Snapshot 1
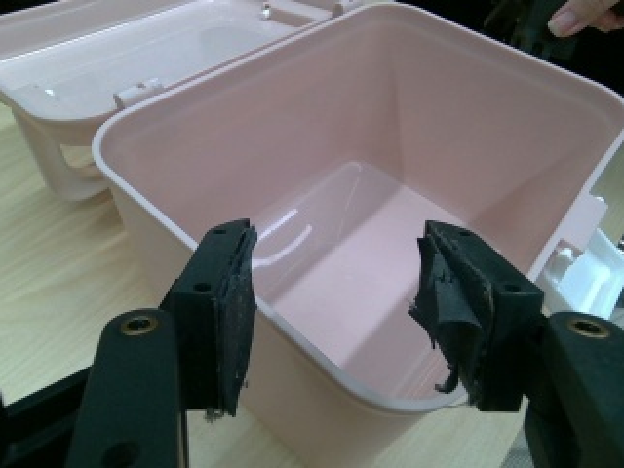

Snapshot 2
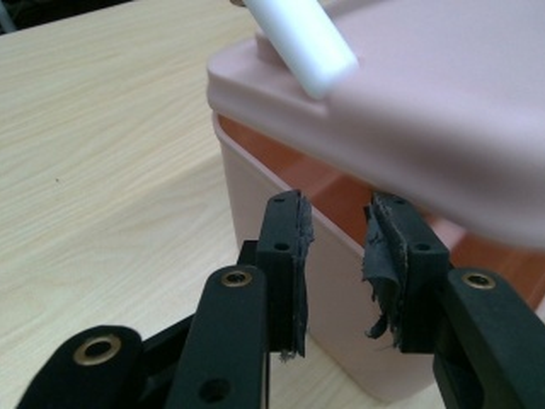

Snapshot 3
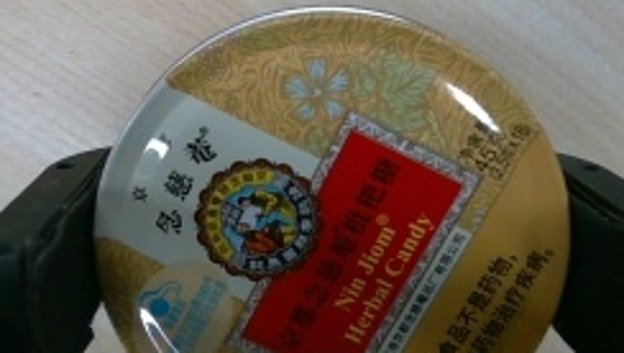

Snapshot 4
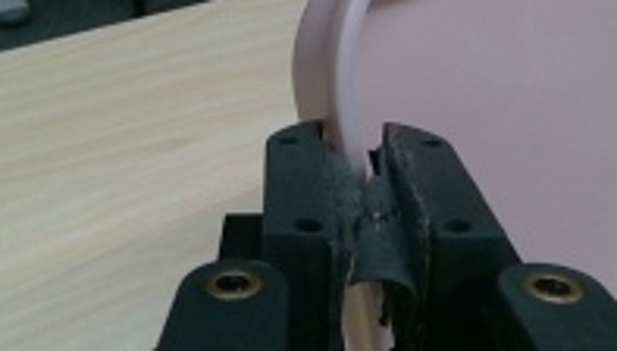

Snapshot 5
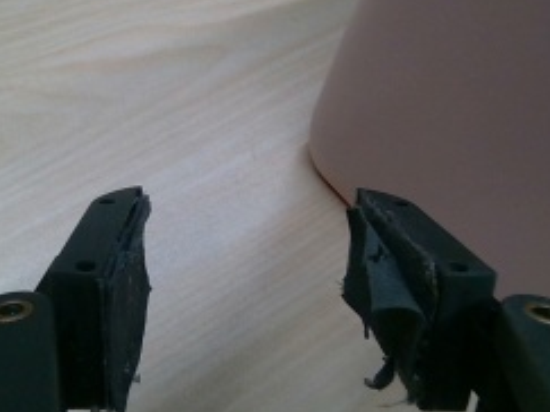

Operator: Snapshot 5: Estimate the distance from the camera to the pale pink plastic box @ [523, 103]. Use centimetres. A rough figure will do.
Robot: 11 centimeters
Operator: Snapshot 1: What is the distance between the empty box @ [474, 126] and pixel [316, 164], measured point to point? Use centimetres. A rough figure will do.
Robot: 11 centimeters
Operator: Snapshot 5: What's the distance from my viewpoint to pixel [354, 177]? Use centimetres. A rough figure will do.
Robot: 16 centimeters
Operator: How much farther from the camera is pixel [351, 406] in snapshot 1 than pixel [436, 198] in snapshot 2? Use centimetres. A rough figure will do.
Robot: 2 centimeters
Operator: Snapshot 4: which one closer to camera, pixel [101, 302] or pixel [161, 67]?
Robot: Pixel [101, 302]
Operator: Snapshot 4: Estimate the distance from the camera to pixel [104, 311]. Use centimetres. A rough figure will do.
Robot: 33 centimeters
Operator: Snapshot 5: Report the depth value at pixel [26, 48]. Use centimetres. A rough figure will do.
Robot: 18 centimeters
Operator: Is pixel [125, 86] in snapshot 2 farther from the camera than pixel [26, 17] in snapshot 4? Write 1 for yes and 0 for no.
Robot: 0
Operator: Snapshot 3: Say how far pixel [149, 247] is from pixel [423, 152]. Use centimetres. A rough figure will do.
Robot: 4 centimeters
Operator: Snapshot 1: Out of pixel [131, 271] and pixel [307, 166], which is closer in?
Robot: Pixel [131, 271]
